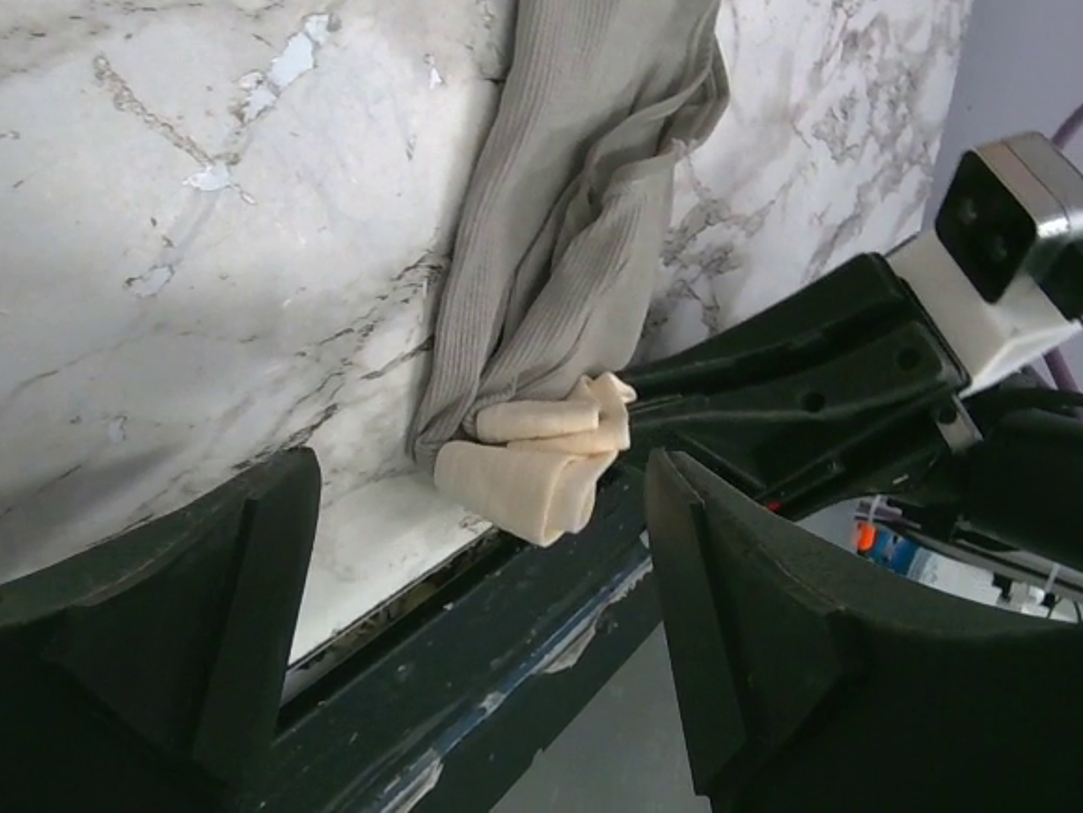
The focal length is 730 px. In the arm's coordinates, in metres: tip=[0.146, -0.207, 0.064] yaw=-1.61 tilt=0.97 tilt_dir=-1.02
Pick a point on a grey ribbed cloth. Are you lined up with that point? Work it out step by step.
Grey ribbed cloth: pixel (616, 81)
Spot straight below the gripper: (315, 396)
Offset right in the picture ≈ 0.108 m
Offset up in the picture ≈ 0.072 m
Picture right, in the arm's axes = (cos(yaw), sin(yaw)) = (cos(-1.61), sin(-1.61)) = (-0.039, -0.999)
Picture up, in the arm's axes = (-sin(yaw), cos(yaw)) = (0.999, -0.039)
Move = offset right × picture right + offset up × picture up = 0.108 × (-0.039, -0.999) + 0.072 × (0.999, -0.039) = (0.068, -0.111) m
New position = tip + move = (0.146, -0.207) + (0.068, -0.111) = (0.214, -0.318) m
Distance to move = √(0.068² + (-0.111)²) = 0.130 m
Lined up (within 0.02 m)? 0.130 ≥ 0.02, so no
